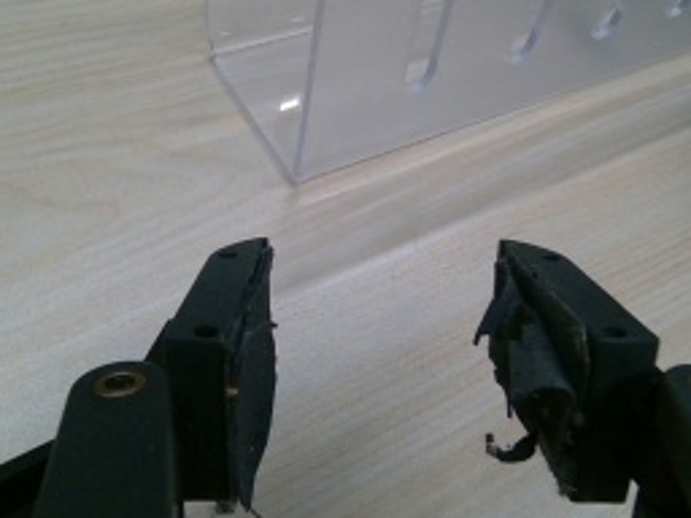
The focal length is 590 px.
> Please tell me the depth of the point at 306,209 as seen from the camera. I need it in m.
~0.181m
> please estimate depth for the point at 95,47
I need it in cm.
~20.4cm
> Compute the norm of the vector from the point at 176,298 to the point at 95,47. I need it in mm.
~106mm
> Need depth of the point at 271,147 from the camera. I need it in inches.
~7.6in
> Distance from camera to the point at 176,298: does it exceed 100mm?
Yes
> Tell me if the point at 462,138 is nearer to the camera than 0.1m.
No
